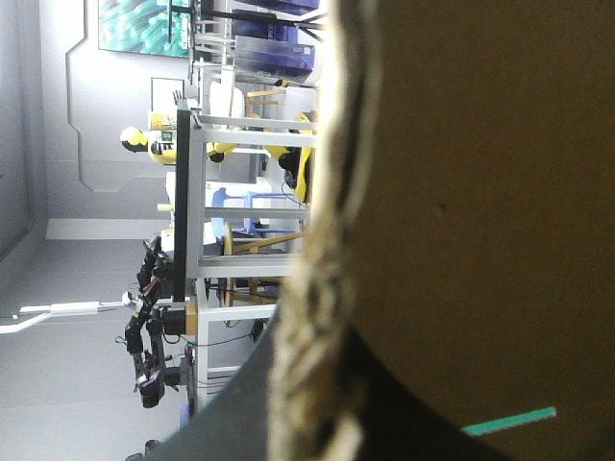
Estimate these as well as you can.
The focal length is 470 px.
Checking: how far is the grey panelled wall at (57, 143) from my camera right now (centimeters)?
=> 522.8 centimeters from the camera.
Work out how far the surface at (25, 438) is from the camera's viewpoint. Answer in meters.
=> 2.776 meters from the camera.
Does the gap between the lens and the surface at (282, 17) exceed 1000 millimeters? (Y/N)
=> Y
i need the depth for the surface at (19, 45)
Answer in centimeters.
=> I'd estimate 496.9 centimeters.
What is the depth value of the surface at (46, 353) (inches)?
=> Roughly 136.1 inches from the viewpoint.
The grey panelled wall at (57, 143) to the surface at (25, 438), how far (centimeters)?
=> It comes to 336.4 centimeters.
